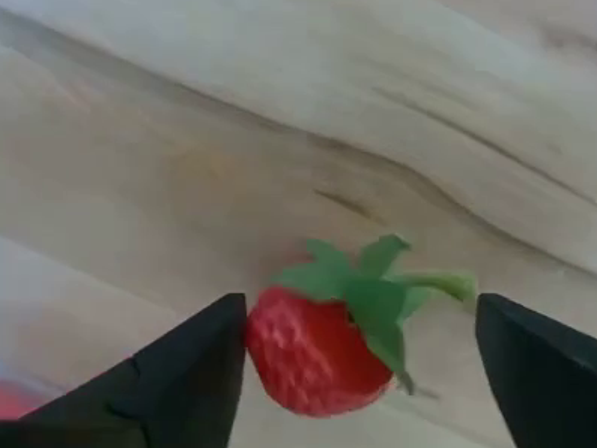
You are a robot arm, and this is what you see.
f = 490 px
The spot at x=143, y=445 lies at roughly 2 inches from the camera.
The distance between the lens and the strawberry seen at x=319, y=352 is 4 inches.
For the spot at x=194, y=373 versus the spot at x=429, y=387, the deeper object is the spot at x=429, y=387.
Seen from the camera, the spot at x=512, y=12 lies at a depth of 4 inches.
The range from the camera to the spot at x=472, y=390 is 5 inches.
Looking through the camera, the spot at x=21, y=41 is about 4 inches away.
